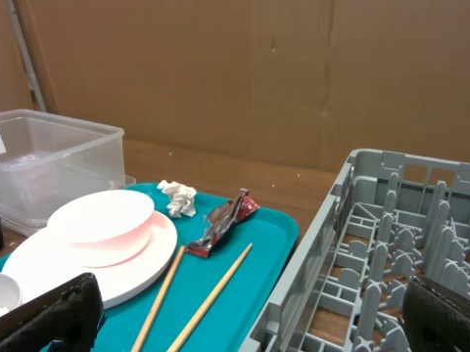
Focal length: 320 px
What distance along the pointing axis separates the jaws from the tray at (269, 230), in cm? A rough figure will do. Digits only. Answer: 30
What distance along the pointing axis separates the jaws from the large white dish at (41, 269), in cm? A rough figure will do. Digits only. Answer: 20
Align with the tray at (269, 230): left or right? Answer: right
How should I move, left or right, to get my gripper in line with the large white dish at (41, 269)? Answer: left
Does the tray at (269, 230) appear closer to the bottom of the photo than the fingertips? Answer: no
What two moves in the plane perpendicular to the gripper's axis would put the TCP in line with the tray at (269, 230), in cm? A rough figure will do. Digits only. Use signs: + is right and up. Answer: [2, -18]
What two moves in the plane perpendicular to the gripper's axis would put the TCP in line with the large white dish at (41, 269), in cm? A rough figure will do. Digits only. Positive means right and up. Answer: [-23, -17]
